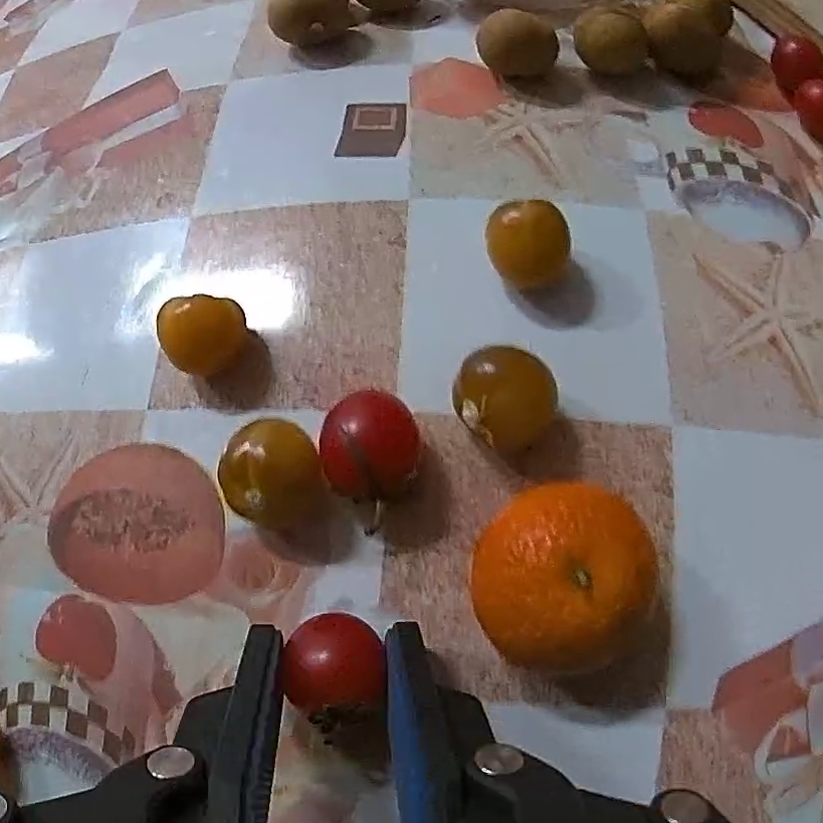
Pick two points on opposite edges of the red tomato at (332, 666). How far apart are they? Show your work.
Real size ~ 1.8 cm
Edges: (325, 613), (338, 707)
Size in pixels = sqrt((338 - 325)**2 + (707 - 613)**2) = 95 px
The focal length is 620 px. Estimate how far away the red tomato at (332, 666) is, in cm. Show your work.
Depth = focal length * real size / size in pixels = 620 * 1.8 / 95 = 11.7 cm
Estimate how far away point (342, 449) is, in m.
0.126
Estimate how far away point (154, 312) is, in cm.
16.6
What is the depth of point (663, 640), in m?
0.118
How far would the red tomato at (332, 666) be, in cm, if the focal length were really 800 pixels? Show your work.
Depth = focal length * real size / size in pixels = 800 * 1.8 / 95 = 15.2 cm
